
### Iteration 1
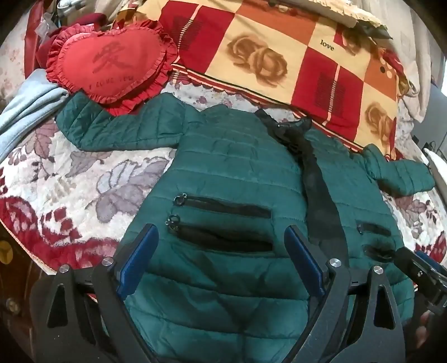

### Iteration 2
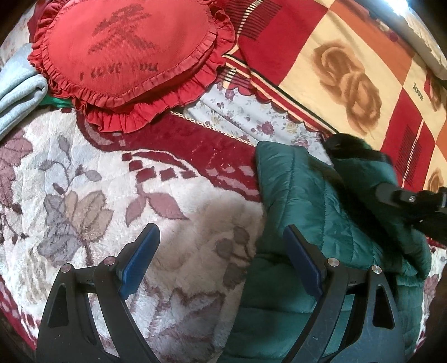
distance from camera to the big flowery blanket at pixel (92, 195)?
Around 18.7 cm.
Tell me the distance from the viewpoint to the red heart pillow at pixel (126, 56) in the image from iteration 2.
Around 18.7 cm.
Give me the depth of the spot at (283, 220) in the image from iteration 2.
Around 16.1 cm.
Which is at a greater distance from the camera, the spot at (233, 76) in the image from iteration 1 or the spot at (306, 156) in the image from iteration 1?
The spot at (233, 76) in the image from iteration 1.
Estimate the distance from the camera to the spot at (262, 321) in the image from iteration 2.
Around 10.0 cm.
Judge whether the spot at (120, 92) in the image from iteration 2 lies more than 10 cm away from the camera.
Yep.
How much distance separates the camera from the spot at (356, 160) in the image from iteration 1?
Around 34.0 cm.
